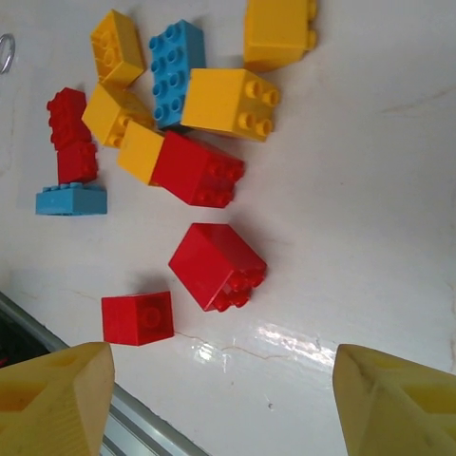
The distance between the camera and the red bricks comes out to 19 cm.
